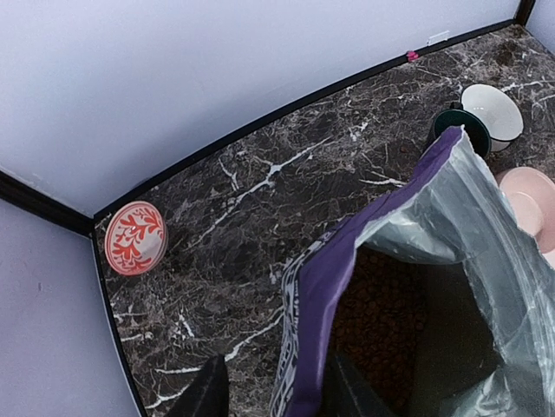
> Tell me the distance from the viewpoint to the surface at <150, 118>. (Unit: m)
0.417
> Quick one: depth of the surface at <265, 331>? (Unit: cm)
38.1
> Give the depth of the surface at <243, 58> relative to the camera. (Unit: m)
0.398
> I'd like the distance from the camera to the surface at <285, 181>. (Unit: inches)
17.8
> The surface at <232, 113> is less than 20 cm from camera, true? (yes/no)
no
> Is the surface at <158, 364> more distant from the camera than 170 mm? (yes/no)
yes
